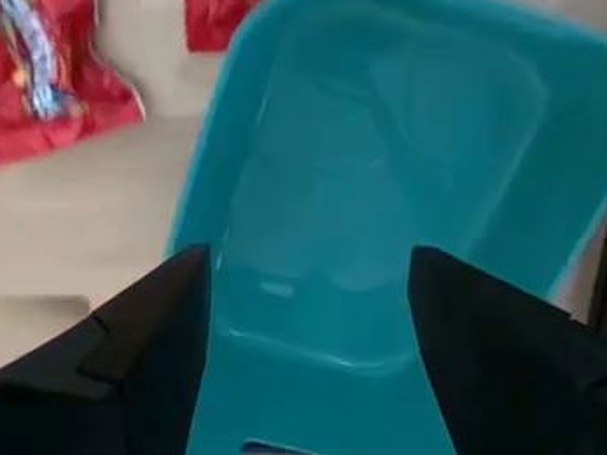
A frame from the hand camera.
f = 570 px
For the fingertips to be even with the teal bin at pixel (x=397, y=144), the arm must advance 134 mm.
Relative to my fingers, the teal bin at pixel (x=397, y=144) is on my right.
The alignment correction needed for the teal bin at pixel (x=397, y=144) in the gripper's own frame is 50 mm right and 21 mm down.
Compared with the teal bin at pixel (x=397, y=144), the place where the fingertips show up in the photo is lower.
